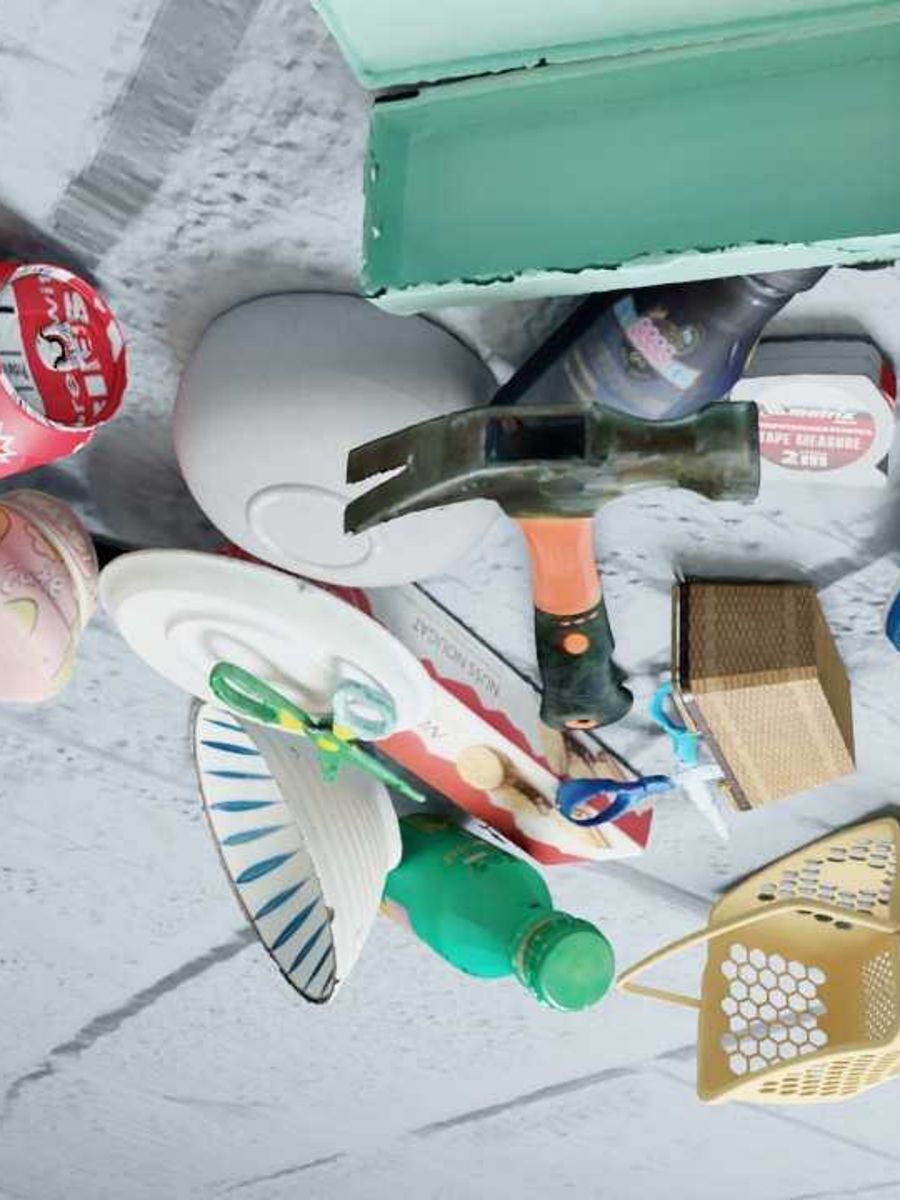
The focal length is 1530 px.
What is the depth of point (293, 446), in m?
0.565
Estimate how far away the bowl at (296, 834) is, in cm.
84.2
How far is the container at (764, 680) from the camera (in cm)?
68.7
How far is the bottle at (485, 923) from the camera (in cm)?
82.5
